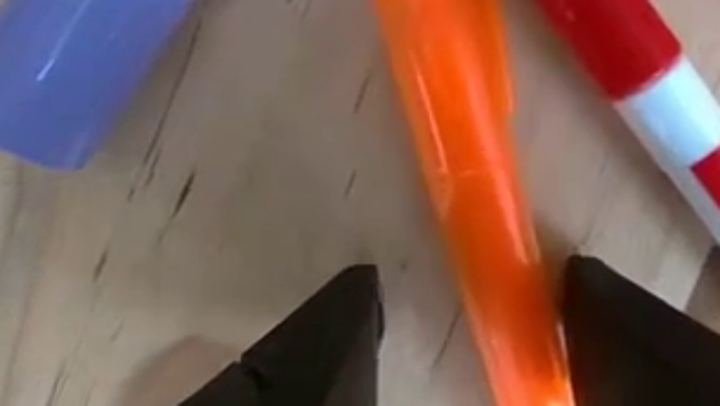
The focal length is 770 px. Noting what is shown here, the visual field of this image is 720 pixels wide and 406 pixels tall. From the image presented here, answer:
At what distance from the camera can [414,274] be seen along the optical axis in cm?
10.0

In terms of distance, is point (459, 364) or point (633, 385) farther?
point (459, 364)

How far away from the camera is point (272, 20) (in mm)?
93

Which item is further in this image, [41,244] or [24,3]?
[41,244]

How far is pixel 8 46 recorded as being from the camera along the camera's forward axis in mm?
80

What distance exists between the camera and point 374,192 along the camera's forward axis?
0.320 ft

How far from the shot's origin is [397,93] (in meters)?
0.094

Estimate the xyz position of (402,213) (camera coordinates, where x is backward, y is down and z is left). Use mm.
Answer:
(-98, 1, -6)

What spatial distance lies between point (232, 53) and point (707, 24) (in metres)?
0.058

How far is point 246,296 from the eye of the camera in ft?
0.335

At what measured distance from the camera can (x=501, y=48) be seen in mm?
91

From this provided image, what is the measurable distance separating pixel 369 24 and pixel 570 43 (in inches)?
0.95

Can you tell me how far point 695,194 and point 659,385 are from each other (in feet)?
0.090

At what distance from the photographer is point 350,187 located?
0.098 meters

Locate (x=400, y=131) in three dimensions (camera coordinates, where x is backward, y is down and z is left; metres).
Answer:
(-0.096, -0.009, -0.005)

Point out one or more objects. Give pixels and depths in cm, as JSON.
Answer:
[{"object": "orange marker", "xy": [468, 161], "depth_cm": 9.2}]
